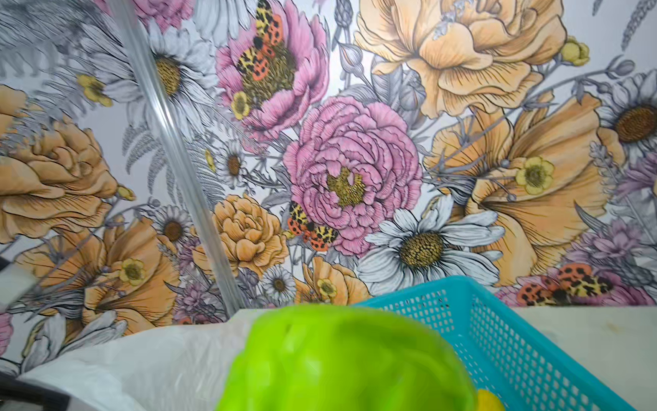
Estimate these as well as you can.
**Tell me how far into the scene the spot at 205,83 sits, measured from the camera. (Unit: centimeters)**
~71.9 centimeters

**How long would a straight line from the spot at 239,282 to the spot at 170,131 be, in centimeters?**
~48.1 centimeters

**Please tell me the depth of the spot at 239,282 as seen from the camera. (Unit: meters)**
~0.873 meters

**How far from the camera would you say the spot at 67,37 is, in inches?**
~24.7 inches

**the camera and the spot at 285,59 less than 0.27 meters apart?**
no

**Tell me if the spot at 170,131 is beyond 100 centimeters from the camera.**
no

